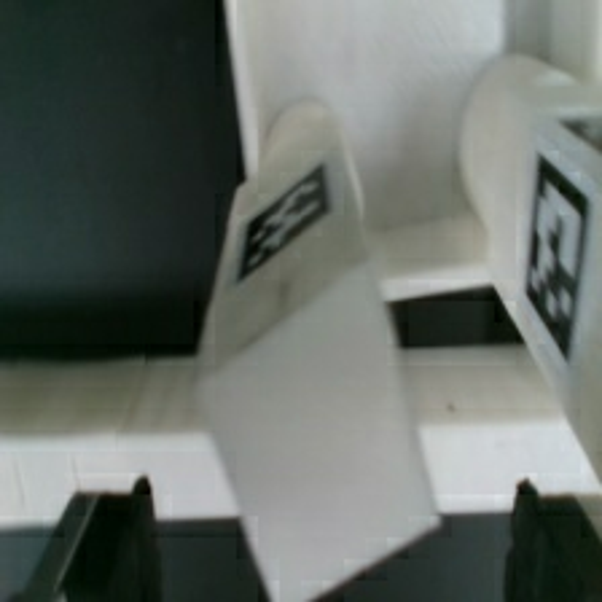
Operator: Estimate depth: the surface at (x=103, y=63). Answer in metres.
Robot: 0.14 metres
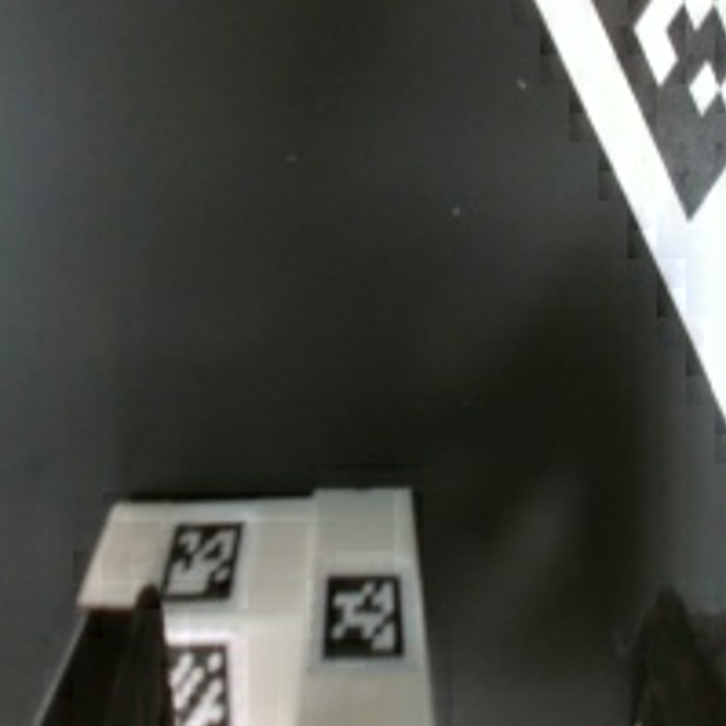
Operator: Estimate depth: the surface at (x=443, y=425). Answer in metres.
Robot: 0.18 metres
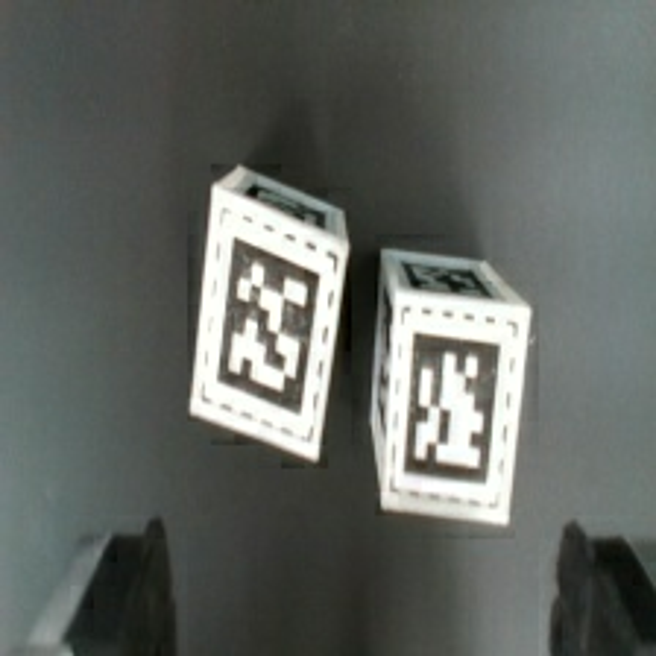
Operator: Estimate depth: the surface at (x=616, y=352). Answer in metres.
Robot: 0.14 metres
